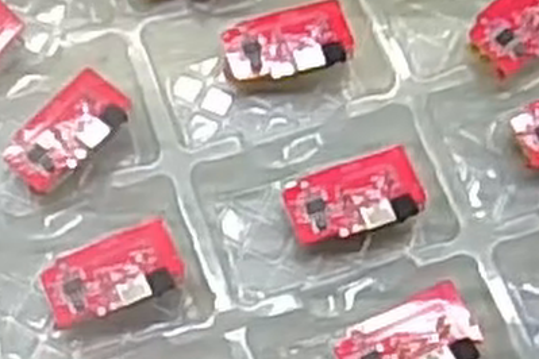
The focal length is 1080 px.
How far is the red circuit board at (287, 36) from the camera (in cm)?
30.6
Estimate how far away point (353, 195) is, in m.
0.284
